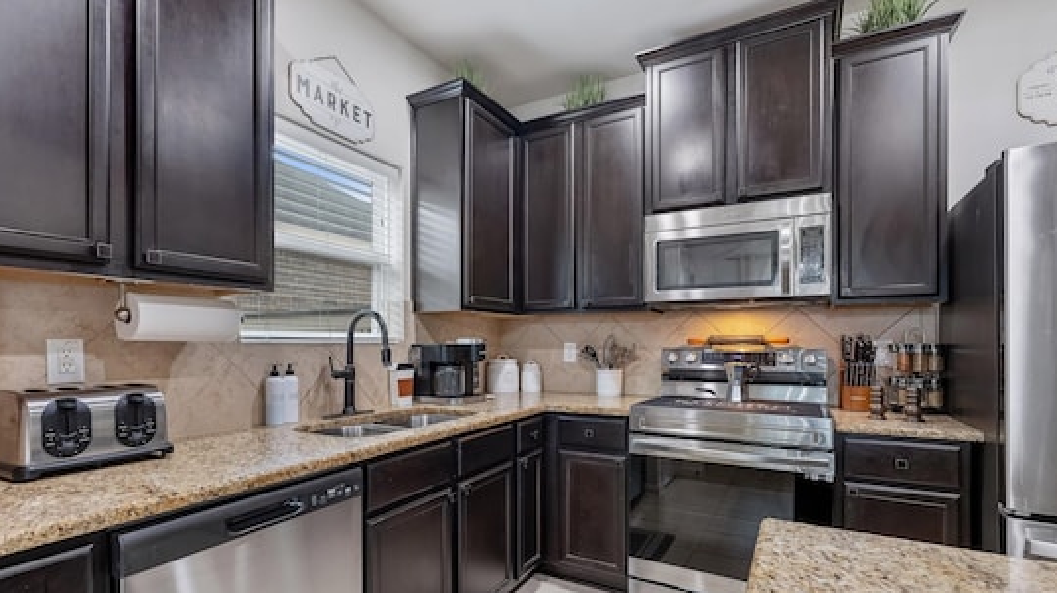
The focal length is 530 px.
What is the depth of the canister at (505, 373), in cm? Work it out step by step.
Opposite edges: (502, 356), (502, 395)
Real span: about 24.2 cm
Span in pixels = 395 - 356 = 39 px
Distance from the camera = focal length * real span / span in pixels = 530 * 24.2 / 39 = 328.9 cm
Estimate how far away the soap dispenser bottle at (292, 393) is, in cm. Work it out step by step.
Opposite edges: (291, 364), (293, 423)
Real span: about 24.0 cm
Span in pixels = sqrt((293 - 291)^2 + (423 - 364)^2) = 59 px
Distance from the camera = focal length * real span / span in pixels = 530 * 24.0 / 59 = 215.6 cm
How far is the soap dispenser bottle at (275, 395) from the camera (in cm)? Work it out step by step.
Opposite edges: (273, 364), (273, 426)
Real span: about 24.3 cm
Span in pixels = 426 - 364 = 62 px
Distance from the camera = focal length * real span / span in pixels = 530 * 24.3 / 62 = 207.7 cm
